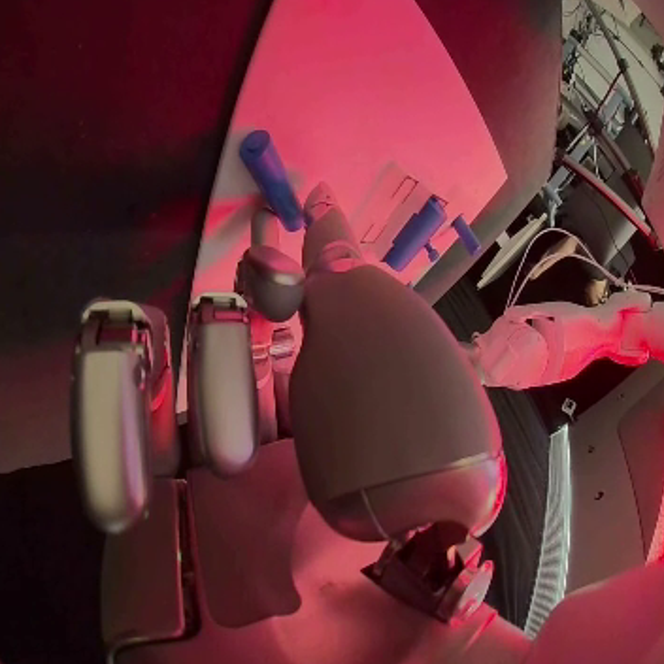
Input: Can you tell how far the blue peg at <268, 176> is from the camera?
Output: Close to 0.100m.
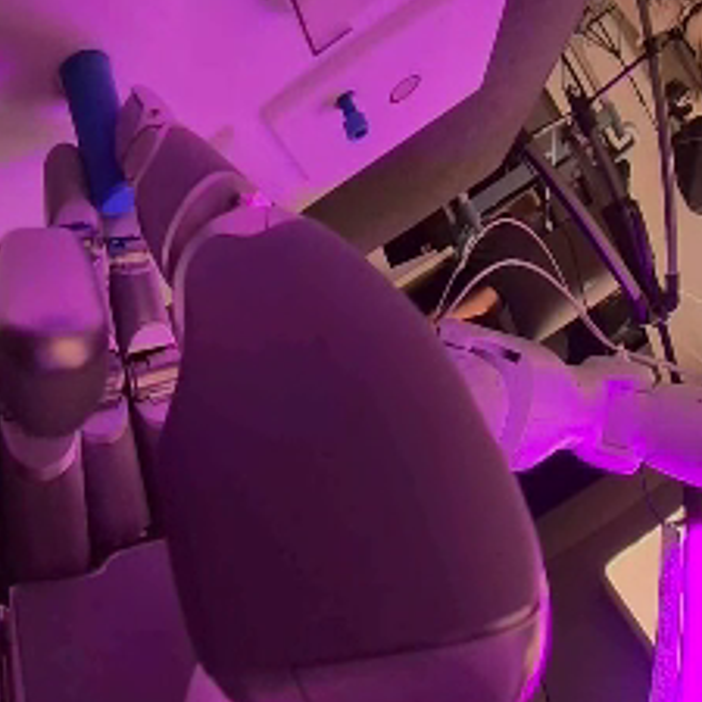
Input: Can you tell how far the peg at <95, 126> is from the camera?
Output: Close to 0.095m.
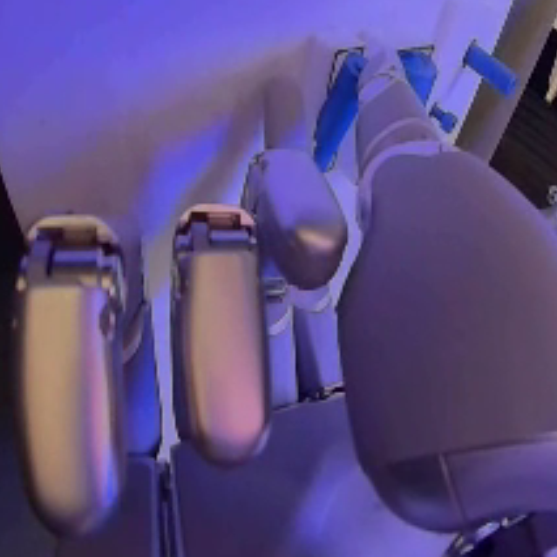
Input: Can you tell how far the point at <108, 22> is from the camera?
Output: Close to 0.078m.
